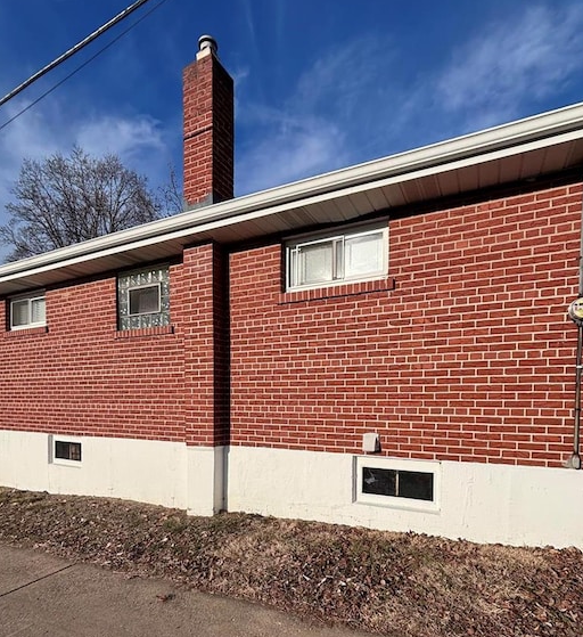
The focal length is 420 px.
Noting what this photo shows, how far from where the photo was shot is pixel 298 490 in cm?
468

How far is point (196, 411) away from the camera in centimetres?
513

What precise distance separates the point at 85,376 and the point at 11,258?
18090mm

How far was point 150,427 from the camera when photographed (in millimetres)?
5790

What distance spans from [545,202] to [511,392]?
1.74 meters

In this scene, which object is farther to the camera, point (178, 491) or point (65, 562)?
point (178, 491)

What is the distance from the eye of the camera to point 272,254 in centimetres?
508

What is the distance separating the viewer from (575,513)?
359cm

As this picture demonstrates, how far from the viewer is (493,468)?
386cm

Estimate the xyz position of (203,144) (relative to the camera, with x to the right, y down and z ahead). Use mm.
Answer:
(-1174, -2308, 5598)

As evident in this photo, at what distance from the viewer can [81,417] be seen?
647 cm

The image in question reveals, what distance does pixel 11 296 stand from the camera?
25.2 ft

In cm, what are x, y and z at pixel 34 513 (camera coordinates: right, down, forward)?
(-357, 270, 567)

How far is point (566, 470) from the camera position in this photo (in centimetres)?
363

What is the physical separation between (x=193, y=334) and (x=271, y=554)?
2648 millimetres

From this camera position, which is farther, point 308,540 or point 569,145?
point 308,540

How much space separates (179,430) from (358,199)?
3.69 m

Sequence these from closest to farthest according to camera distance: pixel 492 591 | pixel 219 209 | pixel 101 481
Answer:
pixel 492 591, pixel 219 209, pixel 101 481

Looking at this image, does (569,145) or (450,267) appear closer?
(569,145)

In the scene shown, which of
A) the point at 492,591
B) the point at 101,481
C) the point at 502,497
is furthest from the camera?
the point at 101,481

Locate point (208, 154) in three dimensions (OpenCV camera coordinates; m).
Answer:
(-1.09, -2.15, 5.53)

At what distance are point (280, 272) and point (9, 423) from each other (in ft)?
19.6

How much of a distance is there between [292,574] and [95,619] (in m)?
1.57
